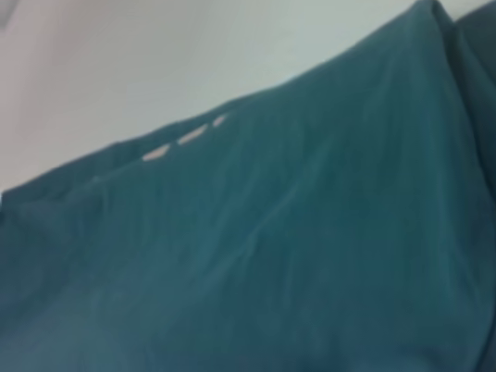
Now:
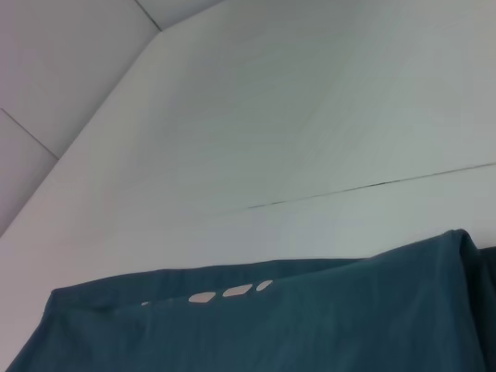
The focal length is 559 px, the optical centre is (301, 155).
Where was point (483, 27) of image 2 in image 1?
out of view
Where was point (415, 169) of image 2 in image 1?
[318, 11]
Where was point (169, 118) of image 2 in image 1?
[68, 31]
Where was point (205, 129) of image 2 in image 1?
[106, 30]
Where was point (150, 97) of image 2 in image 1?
[46, 15]
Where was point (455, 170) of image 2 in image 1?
[357, 0]
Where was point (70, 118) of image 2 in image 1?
out of view
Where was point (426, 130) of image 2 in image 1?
out of view
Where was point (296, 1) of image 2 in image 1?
out of view
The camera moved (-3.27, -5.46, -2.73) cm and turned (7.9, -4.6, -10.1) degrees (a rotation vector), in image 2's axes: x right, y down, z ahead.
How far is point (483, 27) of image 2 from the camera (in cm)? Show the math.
In image 1: out of view, so can't triangulate
Depth by eye ≈ 54.6 cm
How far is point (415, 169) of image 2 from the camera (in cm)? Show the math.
In image 1: (318, 11)
Lens distortion: small
Without the rotation = (318, 11) rotated by (-7.9, 4.6, 10.1) degrees = (380, 99)
Disparity in y = 99 - 169 = -70 px
Pixels from centre = 99 - 155 = -56 px
Depth = (focal length × move down - pixels from centre × move ahead) / disparity = (559 × (-5.46) - (-56) × (-2.73)) / (-70) = (-3052.14 - 152.88) / (-70) = -3205.02 / (-70) = 45.8 cm
